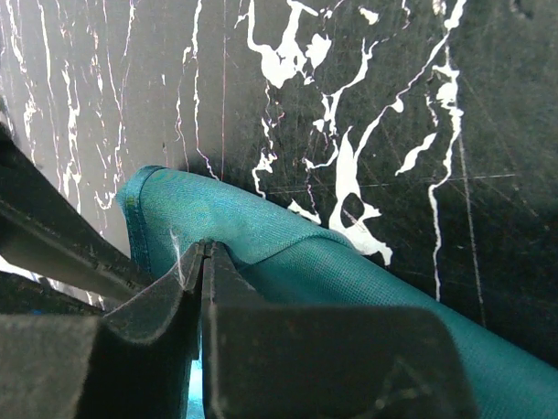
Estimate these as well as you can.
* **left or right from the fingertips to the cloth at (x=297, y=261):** right
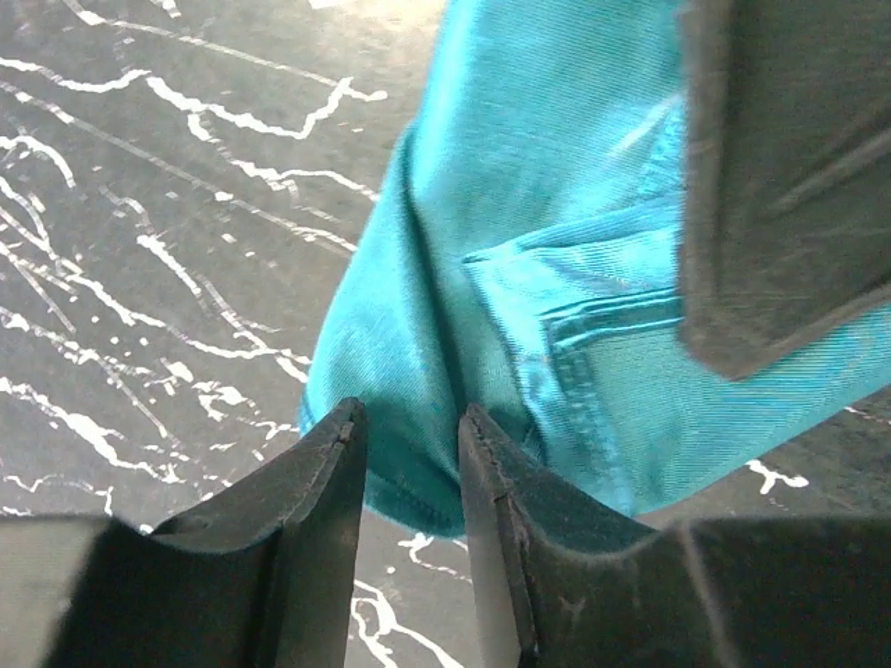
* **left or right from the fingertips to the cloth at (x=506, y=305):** right
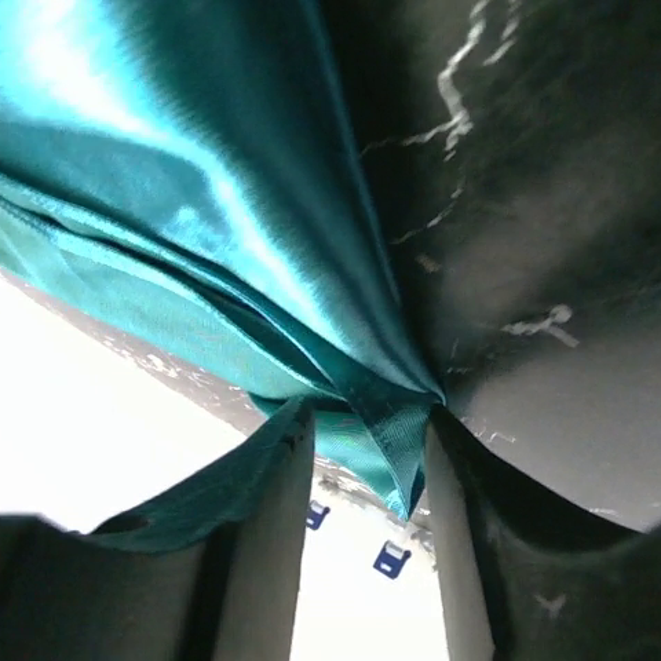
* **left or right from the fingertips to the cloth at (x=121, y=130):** left
